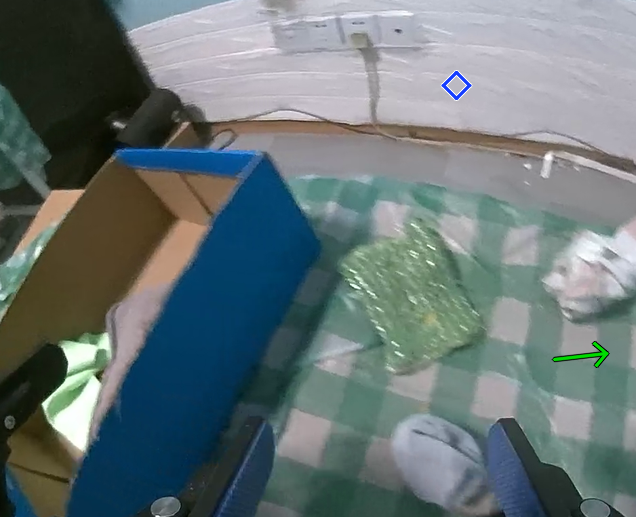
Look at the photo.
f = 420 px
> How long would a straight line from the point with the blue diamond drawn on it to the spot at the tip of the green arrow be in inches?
Approx. 28.3 inches
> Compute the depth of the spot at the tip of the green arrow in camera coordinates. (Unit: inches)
Approx. 9.9 inches
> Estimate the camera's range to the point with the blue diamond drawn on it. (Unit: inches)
Approx. 32.0 inches
